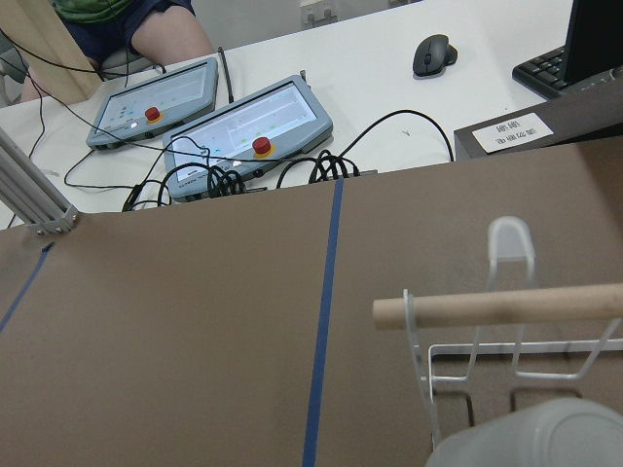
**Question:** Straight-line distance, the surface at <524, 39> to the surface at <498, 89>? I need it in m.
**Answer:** Roughly 0.154 m.

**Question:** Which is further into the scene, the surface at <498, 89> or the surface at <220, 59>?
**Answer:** It would be the surface at <220, 59>.

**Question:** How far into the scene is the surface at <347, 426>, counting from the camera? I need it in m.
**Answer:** 0.338 m, roughly.

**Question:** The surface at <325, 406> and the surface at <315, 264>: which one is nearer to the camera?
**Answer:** The surface at <325, 406>, I think.

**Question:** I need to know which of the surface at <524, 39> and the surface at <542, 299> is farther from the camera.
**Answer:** I think the surface at <524, 39>.

